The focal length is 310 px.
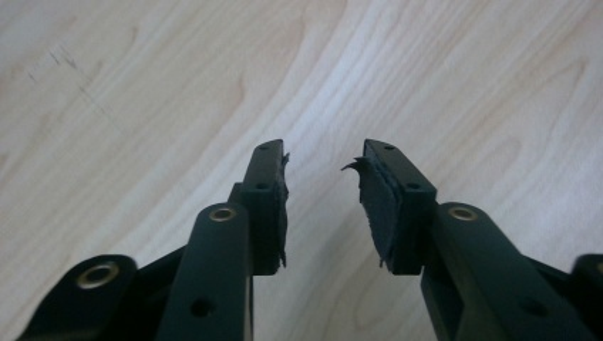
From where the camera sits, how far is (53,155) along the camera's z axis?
188mm

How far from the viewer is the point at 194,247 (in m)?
0.06

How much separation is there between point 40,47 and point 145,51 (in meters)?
0.10

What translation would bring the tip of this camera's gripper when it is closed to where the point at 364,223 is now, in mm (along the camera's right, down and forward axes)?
(18, 21, 25)

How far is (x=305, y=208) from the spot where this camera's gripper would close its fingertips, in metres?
0.04

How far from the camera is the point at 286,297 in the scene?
0.13 m

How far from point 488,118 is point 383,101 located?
48 millimetres

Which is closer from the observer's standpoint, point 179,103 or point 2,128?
point 179,103

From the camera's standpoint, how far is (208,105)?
17.6 centimetres

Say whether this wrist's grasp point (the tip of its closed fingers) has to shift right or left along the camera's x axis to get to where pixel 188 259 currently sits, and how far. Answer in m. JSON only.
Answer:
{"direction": "left", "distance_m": 0.032}

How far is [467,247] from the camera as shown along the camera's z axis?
0.210 ft

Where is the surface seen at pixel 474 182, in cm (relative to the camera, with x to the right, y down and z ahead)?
(7.4, 0.5, 13.2)

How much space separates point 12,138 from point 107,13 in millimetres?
108

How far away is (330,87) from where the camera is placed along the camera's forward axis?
0.537 feet

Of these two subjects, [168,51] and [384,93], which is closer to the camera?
[384,93]

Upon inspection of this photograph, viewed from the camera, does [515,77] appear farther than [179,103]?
No

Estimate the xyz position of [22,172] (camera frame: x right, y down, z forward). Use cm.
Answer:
(-17.2, 0.1, 18.9)

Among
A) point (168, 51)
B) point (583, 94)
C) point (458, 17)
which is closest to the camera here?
point (583, 94)

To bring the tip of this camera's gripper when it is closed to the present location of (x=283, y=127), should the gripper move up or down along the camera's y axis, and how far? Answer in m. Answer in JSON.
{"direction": "up", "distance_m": 0.025}

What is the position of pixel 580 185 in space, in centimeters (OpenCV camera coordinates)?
(11.3, 0.6, 12.4)

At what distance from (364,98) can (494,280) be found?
0.12 meters

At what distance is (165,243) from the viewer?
153mm

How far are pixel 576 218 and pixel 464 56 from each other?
8.7 cm

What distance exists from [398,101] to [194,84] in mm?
118

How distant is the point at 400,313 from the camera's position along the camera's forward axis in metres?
0.12

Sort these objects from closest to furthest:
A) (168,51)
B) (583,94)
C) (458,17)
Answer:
(583,94) → (458,17) → (168,51)

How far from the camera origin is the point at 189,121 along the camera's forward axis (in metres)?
0.17
